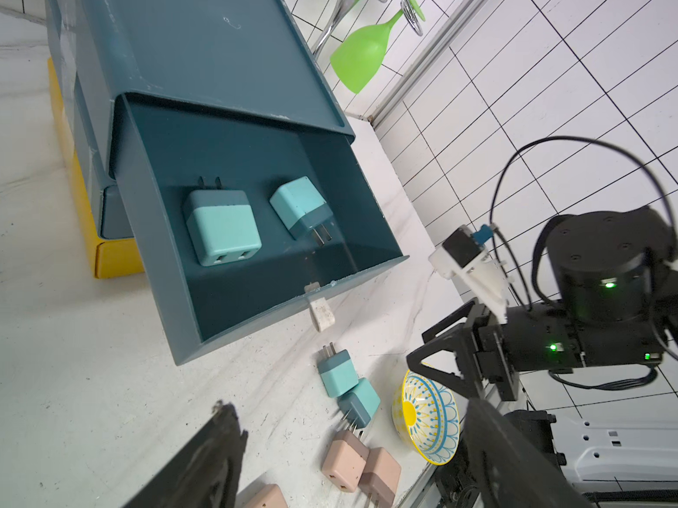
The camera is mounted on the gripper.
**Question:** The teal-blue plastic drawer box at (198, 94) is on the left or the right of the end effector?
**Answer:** Left.

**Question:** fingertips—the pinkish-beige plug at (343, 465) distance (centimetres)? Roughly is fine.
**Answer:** 30 centimetres.

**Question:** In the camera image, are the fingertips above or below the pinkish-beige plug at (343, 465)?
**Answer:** Above.

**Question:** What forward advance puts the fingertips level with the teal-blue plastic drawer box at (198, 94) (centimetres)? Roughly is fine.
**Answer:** 13 centimetres.

